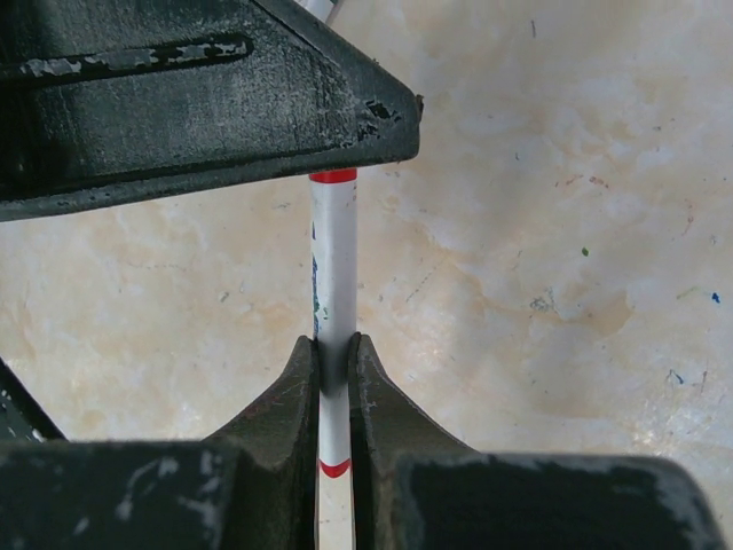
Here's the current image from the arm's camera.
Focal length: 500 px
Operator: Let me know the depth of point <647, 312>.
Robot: 0.200 meters
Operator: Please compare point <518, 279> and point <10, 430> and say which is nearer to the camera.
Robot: point <518, 279>
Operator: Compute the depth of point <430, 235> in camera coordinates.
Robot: 0.235 meters
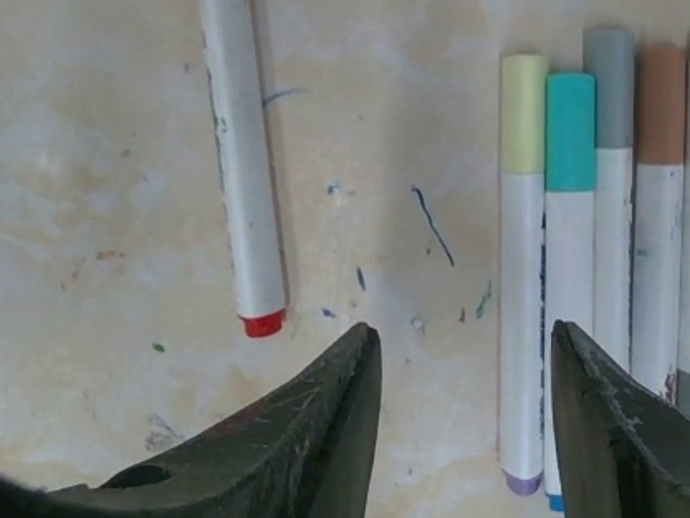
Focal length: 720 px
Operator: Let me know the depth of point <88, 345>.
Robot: 0.220 meters
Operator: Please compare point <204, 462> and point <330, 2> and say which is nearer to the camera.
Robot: point <204, 462>
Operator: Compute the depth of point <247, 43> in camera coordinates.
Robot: 0.191 meters
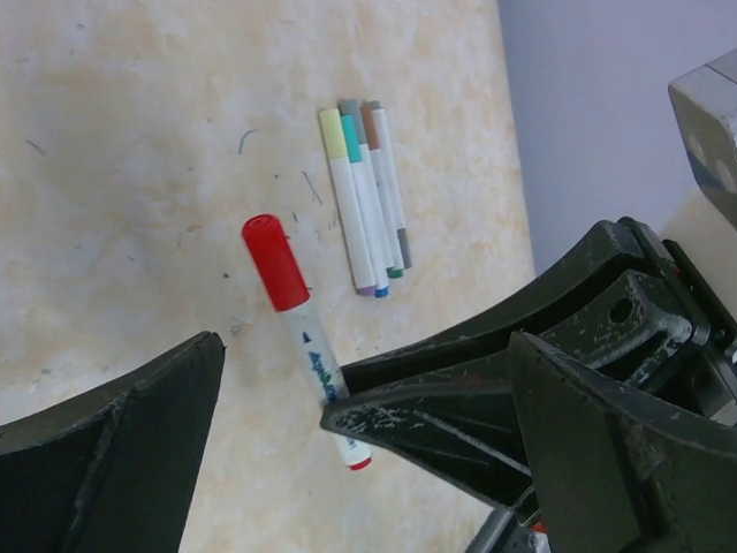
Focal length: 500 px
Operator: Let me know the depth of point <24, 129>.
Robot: 0.182 meters
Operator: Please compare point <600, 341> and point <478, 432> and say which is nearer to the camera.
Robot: point <600, 341>
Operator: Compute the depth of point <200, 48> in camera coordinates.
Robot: 0.246 meters
